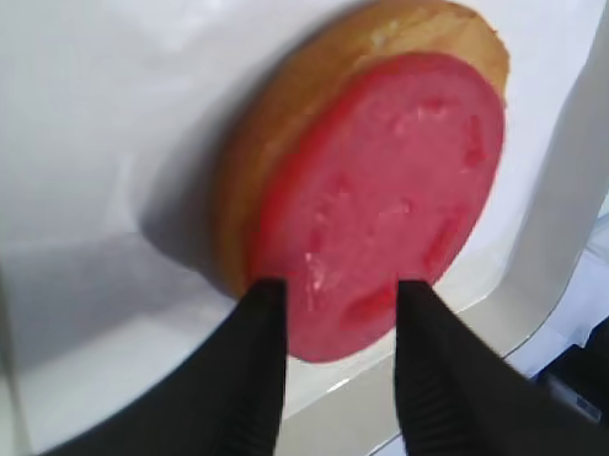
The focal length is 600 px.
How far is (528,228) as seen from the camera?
0.875ft

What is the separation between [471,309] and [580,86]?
0.11m

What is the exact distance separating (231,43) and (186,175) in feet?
0.10

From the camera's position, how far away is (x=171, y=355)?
0.16 metres

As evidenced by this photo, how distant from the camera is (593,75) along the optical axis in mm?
221

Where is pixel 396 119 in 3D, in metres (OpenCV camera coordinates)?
(0.020, -0.024, 0.129)

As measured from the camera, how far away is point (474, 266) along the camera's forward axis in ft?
0.84

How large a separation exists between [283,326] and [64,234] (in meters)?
0.05

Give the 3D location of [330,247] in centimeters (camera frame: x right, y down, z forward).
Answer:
(0.6, 0.4, 13.9)

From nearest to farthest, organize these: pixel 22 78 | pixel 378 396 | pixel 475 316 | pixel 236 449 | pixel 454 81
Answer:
pixel 236 449 < pixel 22 78 < pixel 454 81 < pixel 378 396 < pixel 475 316

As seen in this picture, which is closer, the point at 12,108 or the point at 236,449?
the point at 236,449

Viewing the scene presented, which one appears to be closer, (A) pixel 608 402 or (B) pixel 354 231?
(B) pixel 354 231

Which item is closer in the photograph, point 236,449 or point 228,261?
point 236,449

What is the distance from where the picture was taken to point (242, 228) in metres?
0.13

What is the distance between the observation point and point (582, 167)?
24.1 cm

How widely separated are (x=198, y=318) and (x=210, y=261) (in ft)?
0.06

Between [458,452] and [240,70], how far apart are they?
0.284ft

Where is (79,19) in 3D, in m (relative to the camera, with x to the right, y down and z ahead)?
(-0.038, -0.035, 0.102)

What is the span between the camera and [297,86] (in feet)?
0.40

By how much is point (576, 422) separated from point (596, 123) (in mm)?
191

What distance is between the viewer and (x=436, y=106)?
135 millimetres

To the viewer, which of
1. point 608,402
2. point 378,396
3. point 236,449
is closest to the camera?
point 236,449

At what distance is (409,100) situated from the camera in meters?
0.13
